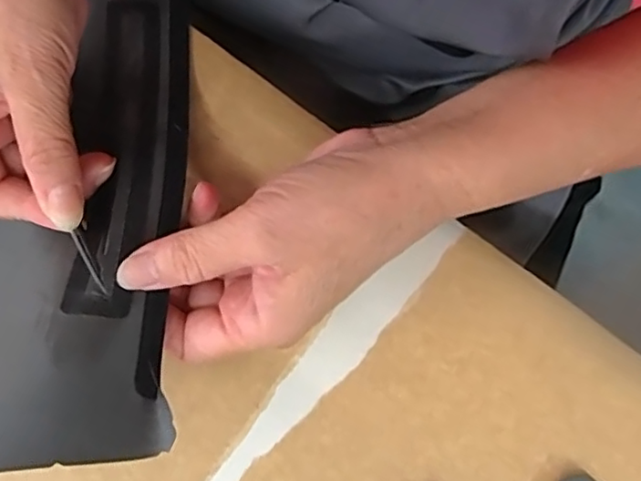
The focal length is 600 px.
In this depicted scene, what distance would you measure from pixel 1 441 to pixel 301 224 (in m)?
0.134

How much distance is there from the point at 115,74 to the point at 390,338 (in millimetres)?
187

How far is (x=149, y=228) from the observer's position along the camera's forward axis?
250 millimetres

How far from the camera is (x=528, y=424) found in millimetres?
314

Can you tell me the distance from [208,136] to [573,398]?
208mm

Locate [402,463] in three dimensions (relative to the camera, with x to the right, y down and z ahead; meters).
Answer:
(0.032, 0.098, 0.301)

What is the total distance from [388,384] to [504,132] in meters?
0.129

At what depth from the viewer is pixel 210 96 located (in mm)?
303

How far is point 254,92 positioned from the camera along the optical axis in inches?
12.16

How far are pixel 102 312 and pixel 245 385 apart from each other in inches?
3.40

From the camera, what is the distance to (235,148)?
0.996ft

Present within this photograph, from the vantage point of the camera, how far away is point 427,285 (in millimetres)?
314

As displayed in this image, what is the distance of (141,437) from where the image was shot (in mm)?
224

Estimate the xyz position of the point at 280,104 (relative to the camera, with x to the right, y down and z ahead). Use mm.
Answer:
(-22, -71, 310)

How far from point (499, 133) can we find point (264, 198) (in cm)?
8.9

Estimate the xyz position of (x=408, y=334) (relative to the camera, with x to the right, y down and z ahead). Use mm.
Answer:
(38, 42, 308)

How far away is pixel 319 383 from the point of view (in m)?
0.298

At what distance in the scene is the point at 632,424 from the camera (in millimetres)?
326
